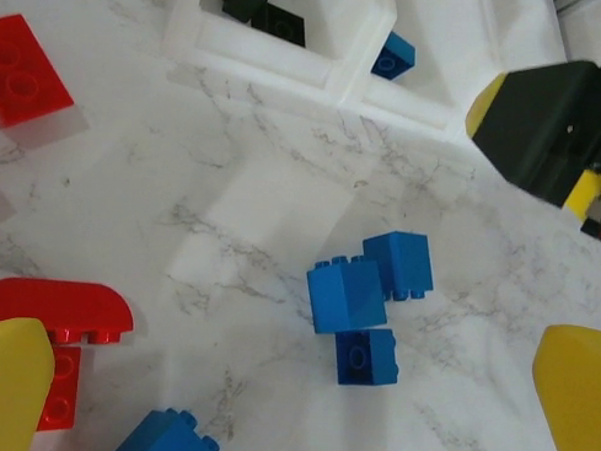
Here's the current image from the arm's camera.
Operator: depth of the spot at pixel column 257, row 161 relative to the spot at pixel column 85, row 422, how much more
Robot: ~3.5 in
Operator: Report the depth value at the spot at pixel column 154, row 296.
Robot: ~9.6 in
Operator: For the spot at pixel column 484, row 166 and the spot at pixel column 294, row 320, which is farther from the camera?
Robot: The spot at pixel column 484, row 166
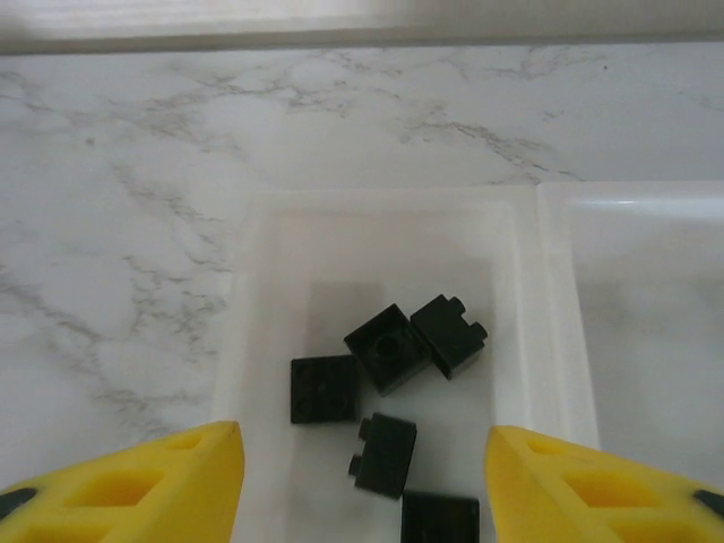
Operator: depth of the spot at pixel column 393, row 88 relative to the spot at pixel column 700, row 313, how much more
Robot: ~3.6 in
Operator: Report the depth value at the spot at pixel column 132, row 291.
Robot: ~10.8 in
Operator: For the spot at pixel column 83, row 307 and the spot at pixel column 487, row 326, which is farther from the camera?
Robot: The spot at pixel column 83, row 307
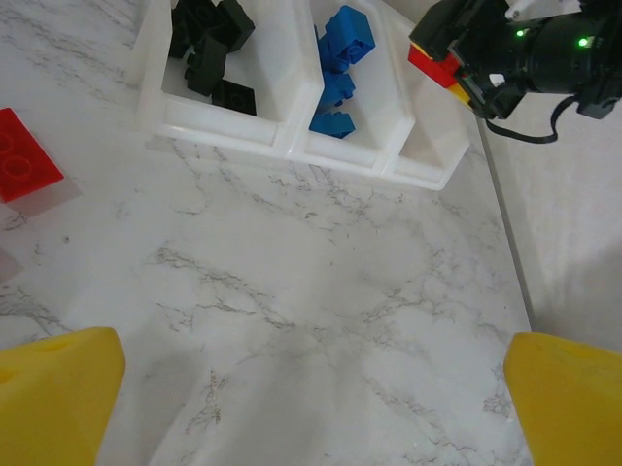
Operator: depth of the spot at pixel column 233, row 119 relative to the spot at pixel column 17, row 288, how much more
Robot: ~2.9 in
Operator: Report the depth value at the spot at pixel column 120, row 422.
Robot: ~8.7 in
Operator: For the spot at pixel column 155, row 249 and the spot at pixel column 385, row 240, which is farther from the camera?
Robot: The spot at pixel column 385, row 240
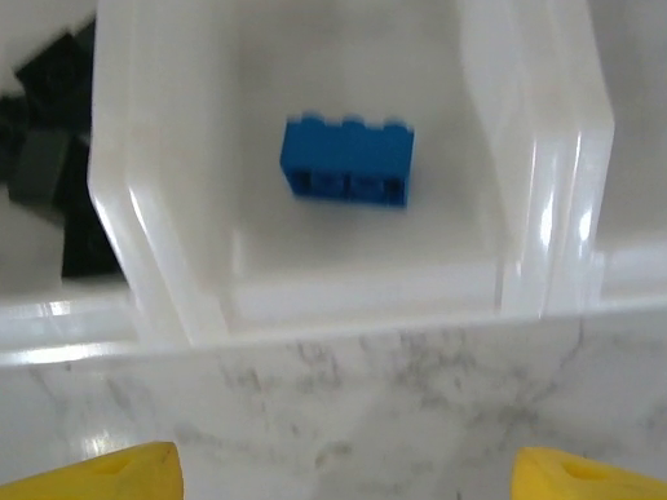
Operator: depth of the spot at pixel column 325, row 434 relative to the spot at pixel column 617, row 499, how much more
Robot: ~4.8 in
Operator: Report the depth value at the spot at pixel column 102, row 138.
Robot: ~5.8 in
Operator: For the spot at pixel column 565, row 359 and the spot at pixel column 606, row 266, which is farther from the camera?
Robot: The spot at pixel column 565, row 359
